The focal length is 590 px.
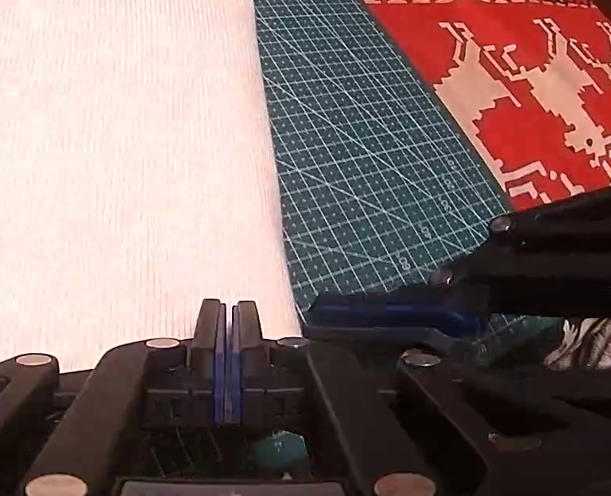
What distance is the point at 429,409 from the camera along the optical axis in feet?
0.285

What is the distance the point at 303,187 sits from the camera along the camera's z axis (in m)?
0.253

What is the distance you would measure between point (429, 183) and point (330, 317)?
0.116 meters

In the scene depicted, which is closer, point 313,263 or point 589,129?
point 313,263

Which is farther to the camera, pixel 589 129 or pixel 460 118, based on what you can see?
pixel 589 129

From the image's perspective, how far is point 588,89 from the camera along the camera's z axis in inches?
15.65

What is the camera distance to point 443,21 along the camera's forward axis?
37.4cm

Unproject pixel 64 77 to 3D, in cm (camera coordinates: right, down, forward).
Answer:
(-8.2, -5.8, 18.5)

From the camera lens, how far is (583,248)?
168mm

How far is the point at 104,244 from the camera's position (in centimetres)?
16.5

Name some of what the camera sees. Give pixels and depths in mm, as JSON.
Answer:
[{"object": "green cutting mat", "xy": [361, 117], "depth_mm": 289}, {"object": "folded white garment", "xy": [74, 132], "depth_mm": 177}]

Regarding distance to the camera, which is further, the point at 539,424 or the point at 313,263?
the point at 313,263

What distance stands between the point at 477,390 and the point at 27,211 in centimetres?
13.2

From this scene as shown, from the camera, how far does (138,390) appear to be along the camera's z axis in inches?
3.51

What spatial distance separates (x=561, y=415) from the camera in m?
0.080

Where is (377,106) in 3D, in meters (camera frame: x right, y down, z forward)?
(0.038, -0.072, 0.298)

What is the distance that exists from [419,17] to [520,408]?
33.2 cm

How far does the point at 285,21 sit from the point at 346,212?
0.126m
